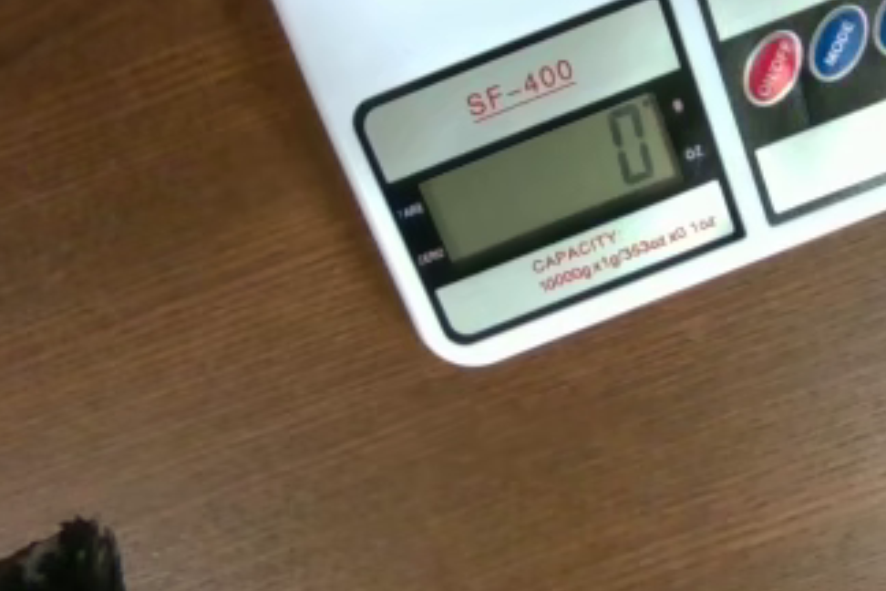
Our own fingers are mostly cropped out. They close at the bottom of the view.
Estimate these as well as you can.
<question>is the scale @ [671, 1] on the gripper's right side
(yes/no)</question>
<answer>Yes</answer>
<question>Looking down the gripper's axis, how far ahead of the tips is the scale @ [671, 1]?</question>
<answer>About 114mm along the axis.</answer>
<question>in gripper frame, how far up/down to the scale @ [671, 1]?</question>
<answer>Move the gripper 43mm up.</answer>
